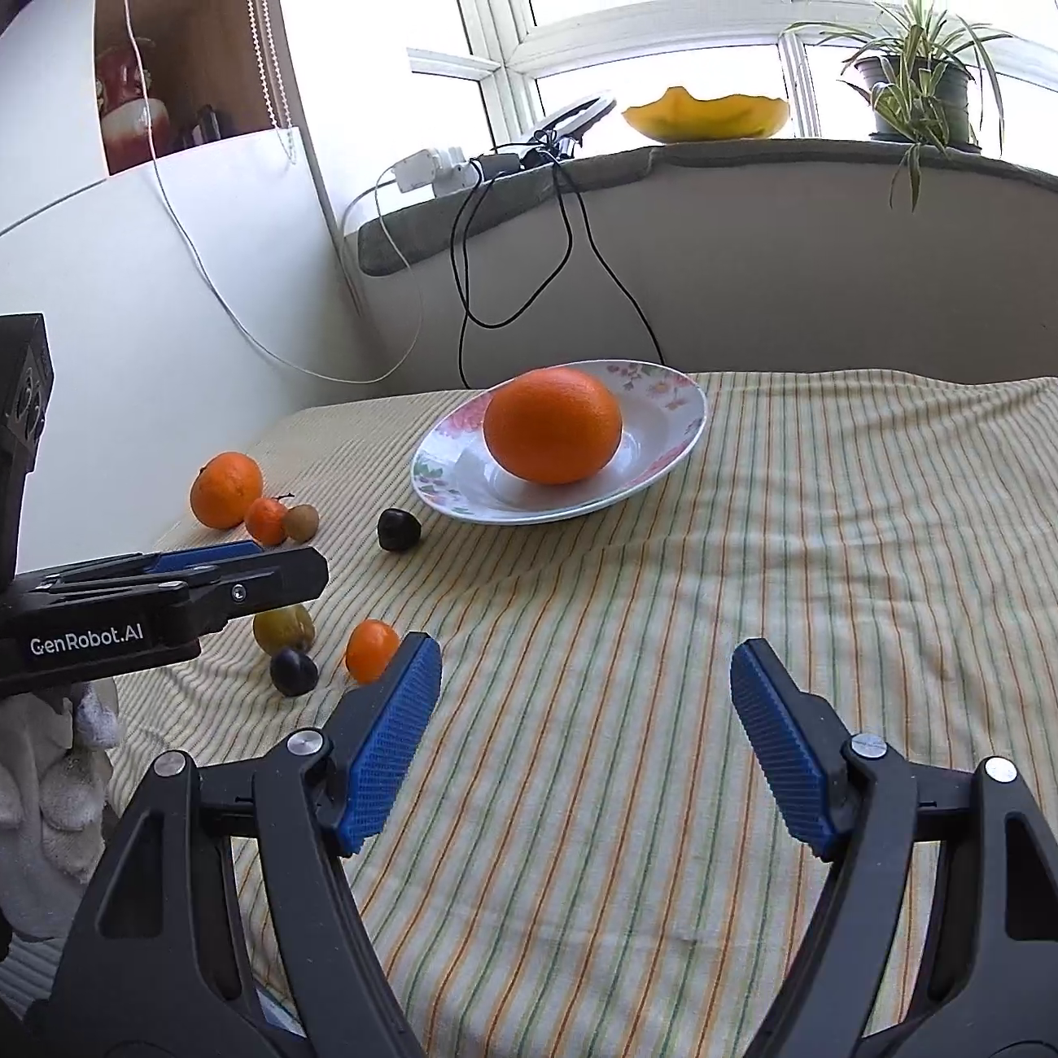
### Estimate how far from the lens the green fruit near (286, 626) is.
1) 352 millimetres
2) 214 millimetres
2

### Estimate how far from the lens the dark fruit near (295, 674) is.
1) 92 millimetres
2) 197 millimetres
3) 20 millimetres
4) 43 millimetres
2

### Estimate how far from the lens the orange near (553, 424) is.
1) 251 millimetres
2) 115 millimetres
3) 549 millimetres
1

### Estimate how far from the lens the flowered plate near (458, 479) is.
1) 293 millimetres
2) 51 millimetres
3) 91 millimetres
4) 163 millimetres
1

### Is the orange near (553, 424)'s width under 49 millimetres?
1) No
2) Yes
1

